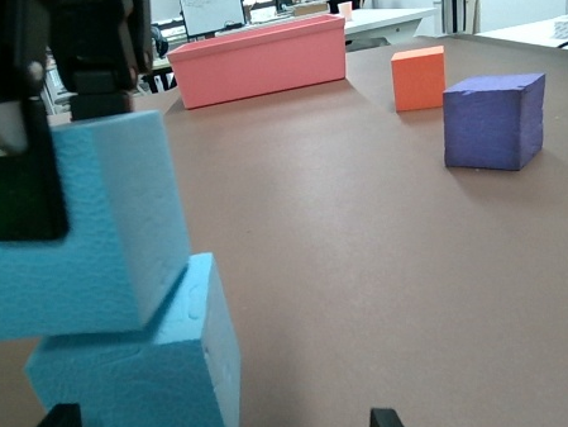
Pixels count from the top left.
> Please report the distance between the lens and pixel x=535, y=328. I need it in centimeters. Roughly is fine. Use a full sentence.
The distance from the camera to pixel x=535, y=328 is 22cm.
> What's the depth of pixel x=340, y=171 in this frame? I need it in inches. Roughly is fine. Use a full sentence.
The z-distance from the camera to pixel x=340, y=171 is 18in.
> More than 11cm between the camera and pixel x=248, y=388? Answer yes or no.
Yes.
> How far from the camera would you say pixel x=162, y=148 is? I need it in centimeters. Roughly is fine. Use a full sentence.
Along the camera's viewing axis, pixel x=162, y=148 is 17cm out.
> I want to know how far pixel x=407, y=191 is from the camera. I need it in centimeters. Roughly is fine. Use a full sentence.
Relative to the camera, pixel x=407, y=191 sits at a depth of 38cm.
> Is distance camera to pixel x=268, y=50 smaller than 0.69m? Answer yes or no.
No.
